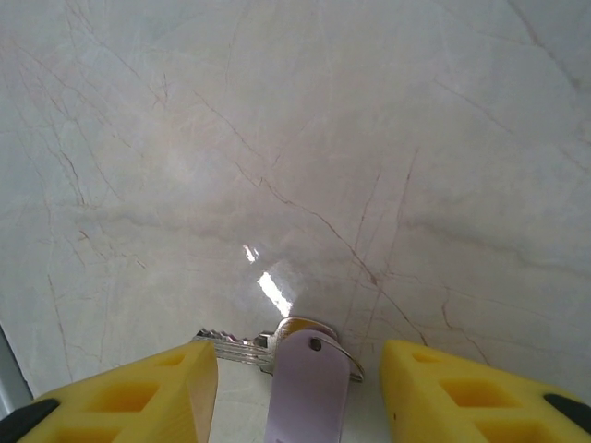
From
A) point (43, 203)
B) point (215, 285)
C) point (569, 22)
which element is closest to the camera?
point (569, 22)

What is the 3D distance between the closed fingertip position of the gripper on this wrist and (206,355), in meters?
0.02

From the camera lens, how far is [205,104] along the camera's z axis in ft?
0.41

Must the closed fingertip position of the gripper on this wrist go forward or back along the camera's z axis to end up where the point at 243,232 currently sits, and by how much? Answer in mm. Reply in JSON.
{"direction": "forward", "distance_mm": 24}

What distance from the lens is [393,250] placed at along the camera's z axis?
0.322ft

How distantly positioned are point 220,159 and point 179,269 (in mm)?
41

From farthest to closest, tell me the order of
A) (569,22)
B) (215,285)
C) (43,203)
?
(43,203) > (215,285) > (569,22)

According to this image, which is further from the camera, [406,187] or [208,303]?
[208,303]

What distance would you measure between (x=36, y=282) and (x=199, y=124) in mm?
105

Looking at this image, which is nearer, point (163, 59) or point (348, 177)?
point (348, 177)

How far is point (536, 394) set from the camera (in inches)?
2.51

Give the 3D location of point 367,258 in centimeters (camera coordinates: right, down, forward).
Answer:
(2.1, 1.0, 10.1)

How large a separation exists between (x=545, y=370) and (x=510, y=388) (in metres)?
0.03

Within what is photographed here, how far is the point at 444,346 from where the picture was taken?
9.2cm

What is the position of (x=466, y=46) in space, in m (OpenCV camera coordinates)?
(0.045, -0.045, 0.093)

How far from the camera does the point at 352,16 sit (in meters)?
0.10

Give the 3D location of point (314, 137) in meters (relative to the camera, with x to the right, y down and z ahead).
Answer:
(0.007, -0.026, 0.108)

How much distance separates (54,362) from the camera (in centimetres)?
15.0

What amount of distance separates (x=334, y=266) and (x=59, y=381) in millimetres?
129

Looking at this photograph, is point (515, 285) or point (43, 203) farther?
point (43, 203)

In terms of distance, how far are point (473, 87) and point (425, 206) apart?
0.106 ft

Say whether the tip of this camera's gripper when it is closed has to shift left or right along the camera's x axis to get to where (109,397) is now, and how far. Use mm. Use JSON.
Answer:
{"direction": "left", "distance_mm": 37}

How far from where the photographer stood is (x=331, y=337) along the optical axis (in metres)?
0.10

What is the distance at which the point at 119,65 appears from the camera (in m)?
0.14

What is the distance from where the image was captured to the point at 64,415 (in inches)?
2.39

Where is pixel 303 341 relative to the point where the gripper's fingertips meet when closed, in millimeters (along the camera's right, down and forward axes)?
(2, -1, 11)

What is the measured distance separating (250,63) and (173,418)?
102 mm
